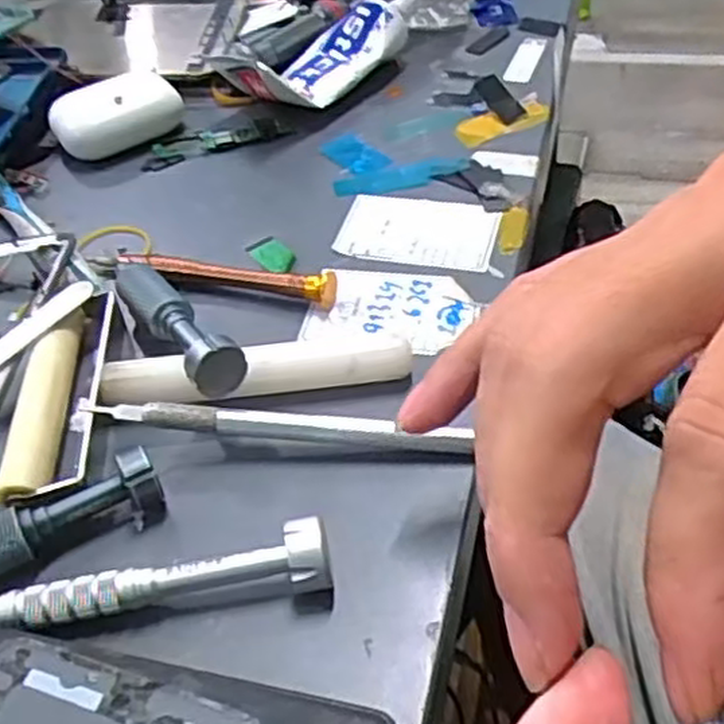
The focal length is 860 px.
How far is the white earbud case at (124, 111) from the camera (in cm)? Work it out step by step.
Opposite edges: (55, 137), (178, 92)
True size across the view ≈ 6.0 cm
Apparent size = sqrt((178 - 55)^2 + (137 - 92)^2) = 131 px
Distance = focal length * true size / apparent size = 860 * 6.0 / 131 = 39.4 cm
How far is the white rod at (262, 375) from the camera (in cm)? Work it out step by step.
Opposite edges: (99, 389), (411, 355)
True size across the view ≈ 10.0 cm
Apparent size = sqrt((411 - 99)^2 + (389 - 355)^2) = 314 px
Distance = focal length * true size / apparent size = 860 * 10.0 / 314 = 27.4 cm
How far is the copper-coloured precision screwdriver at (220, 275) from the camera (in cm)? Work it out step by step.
Opposite edges: (118, 261), (337, 282)
True size across the view ≈ 8.2 cm
Apparent size = sqrt((337 - 118)^2 + (282 - 261)^2) = 220 px
Distance = focal length * true size / apparent size = 860 * 8.2 / 220 = 32.1 cm
